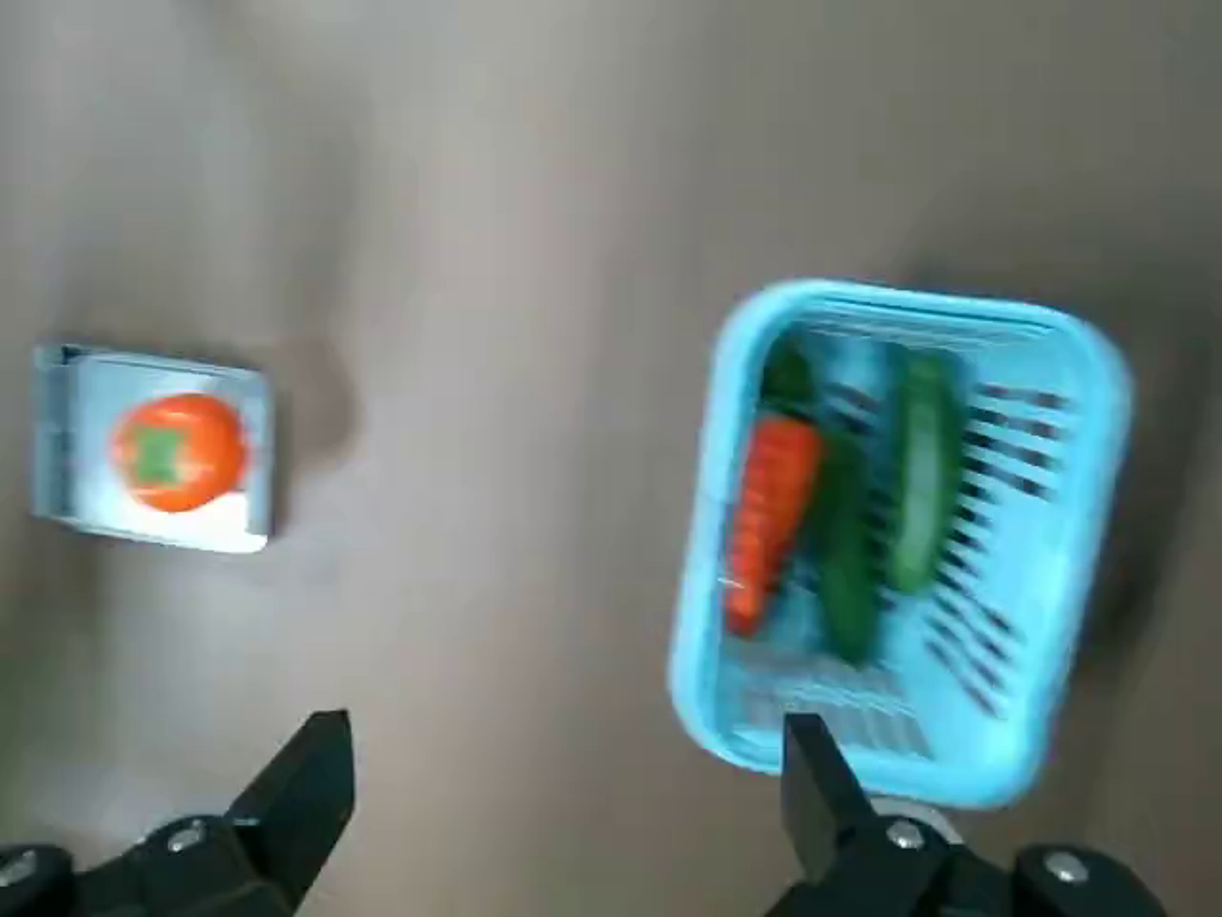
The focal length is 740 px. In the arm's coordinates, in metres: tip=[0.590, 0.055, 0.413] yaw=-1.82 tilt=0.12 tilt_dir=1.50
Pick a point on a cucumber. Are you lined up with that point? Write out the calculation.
Cucumber: at (927, 411)
Going straight down, the gripper lands at: (670, 460)
Error right in the image ≈ 0.173 m
Error up in the image ≈ 0.039 m
Image right, in the arm's axes = (cos(yaw), sin(yaw)) = (cos(-1.82), sin(-1.82)) = (-0.247, -0.969)
Image up, in the arm's axes = (-sin(yaw), cos(yaw)) = (0.969, -0.247)
Move = error right × image right + error up × image up = 0.173 × (-0.247, -0.969) + 0.039 × (0.969, -0.247) = (-0.005, -0.177) m
New position = tip + move = (0.590, 0.055) + (-0.005, -0.177) = (0.585, -0.122) m
Length of the move = √((-0.005)² + (-0.177)²) = 0.177 m
Lined up (within 0.02 m)? 0.177 ≥ 0.02, so no
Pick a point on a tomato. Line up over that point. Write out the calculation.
Tomato: at (180, 447)
Going straight down, the gripper lands at: (670, 460)
Error right in the image ≈ -0.322 m
Error up in the image ≈ 0.018 m
Image right, in the arm's axes = (cos(yaw), sin(yaw)) = (cos(-1.82), sin(-1.82)) = (-0.247, -0.969)
Image up, in the arm's axes = (-sin(yaw), cos(yaw)) = (0.969, -0.247)
Move = error right × image right + error up × image up = -0.322 × (-0.247, -0.969) + 0.018 × (0.969, -0.247) = (0.097, 0.308) m
New position = tip + move = (0.590, 0.055) + (0.097, 0.308) = (0.687, 0.363) m
Length of the move = √(0.097² + 0.308²) = 0.323 m
Lined up before moving (within 0.02 m)? 0.323 ≥ 0.02, so no
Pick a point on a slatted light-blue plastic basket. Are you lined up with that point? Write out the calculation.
Slatted light-blue plastic basket: at (944, 725)
Going straight down, the gripper lands at: (670, 460)
Error right in the image ≈ 0.173 m
Error up in the image ≈ -0.148 m
Image right, in the arm's axes = (cos(yaw), sin(yaw)) = (cos(-1.82), sin(-1.82)) = (-0.247, -0.969)
Image up, in the arm's axes = (-sin(yaw), cos(yaw)) = (0.969, -0.247)
Move = error right × image right + error up × image up = 0.173 × (-0.247, -0.969) + (-0.148) × (0.969, -0.247) = (-0.186, -0.131) m
New position = tip + move = (0.590, 0.055) + (-0.186, -0.131) = (0.404, -0.076) m
Length of the move = √((-0.186)² + (-0.131)²) = 0.228 m
Lined up (within 0.02 m)? 0.228 ≥ 0.02, so no
